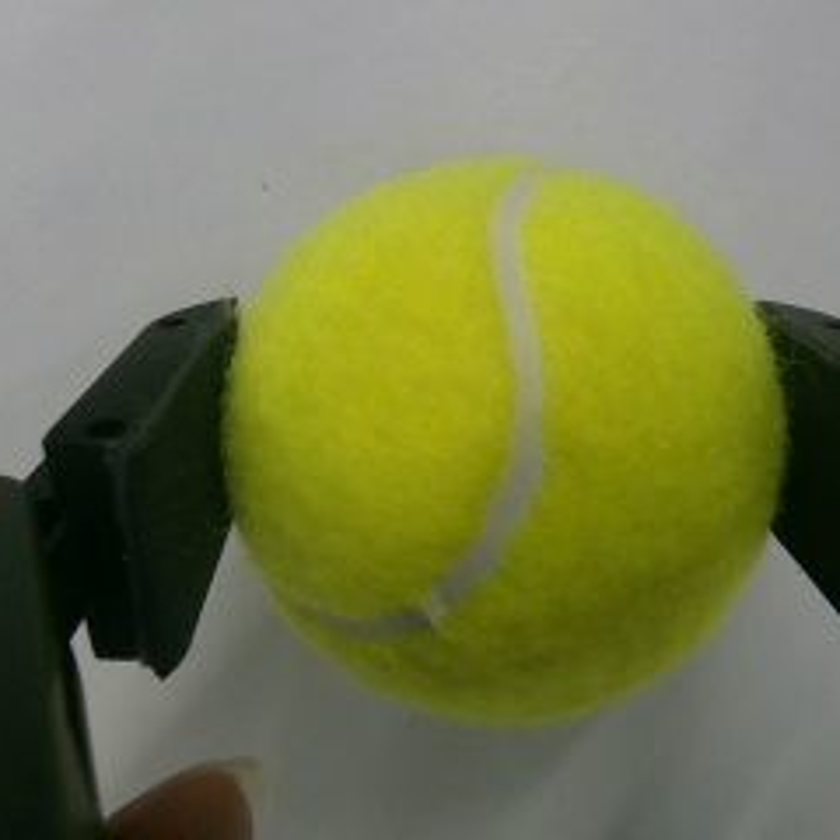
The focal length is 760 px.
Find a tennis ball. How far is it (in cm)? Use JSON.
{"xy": [502, 421], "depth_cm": 7.9}
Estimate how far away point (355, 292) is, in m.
0.086
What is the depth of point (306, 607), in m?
0.092
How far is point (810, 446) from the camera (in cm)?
9.5
